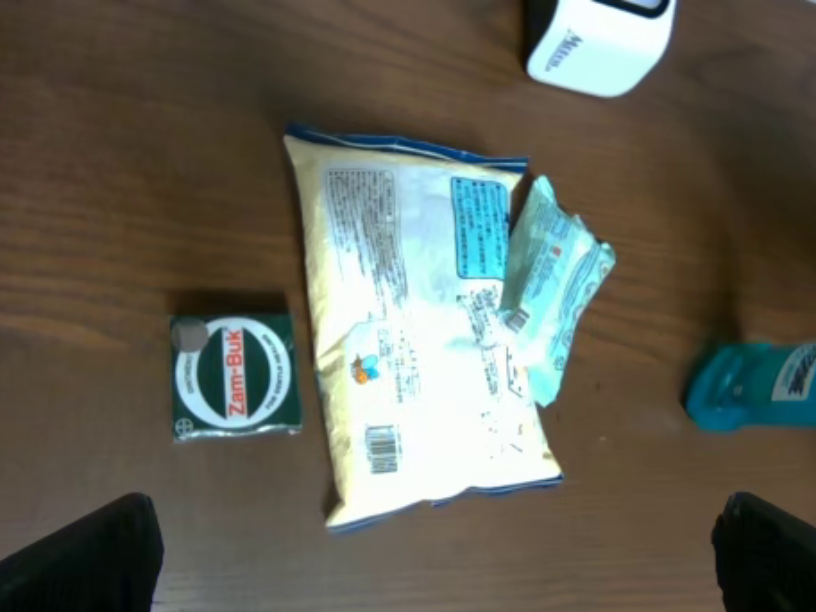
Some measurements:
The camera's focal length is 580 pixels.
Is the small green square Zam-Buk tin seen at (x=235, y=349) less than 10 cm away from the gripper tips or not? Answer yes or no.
No.
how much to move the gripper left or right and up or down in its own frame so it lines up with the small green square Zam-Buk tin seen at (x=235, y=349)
Left 10.0 cm, down 6.9 cm.
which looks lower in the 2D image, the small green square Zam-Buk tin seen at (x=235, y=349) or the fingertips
The fingertips.
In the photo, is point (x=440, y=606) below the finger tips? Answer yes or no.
Yes.
